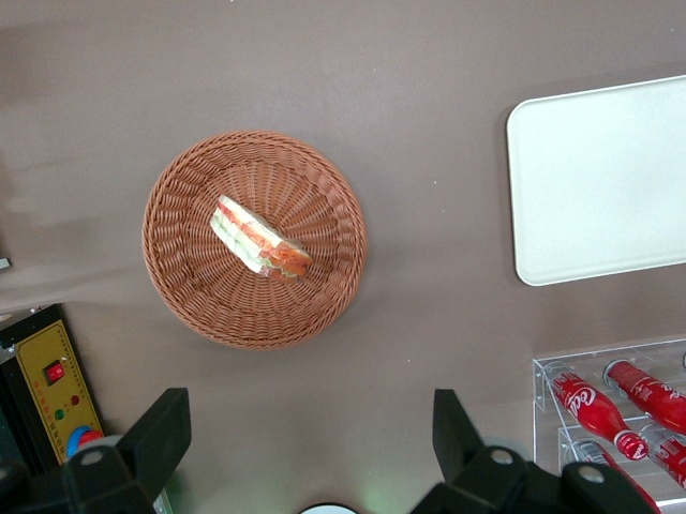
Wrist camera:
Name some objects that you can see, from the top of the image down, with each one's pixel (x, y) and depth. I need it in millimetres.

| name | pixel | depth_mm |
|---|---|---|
| white tray | [598, 177] | 590 |
| round wicker basket | [301, 194] | 577 |
| sandwich | [245, 233] | 503 |
| red Coca-Cola bottle | [654, 397] | 561 |
| black and yellow box | [48, 408] | 546 |
| red Coca-Cola bottle | [592, 409] | 537 |
| clear plastic bin | [555, 429] | 680 |

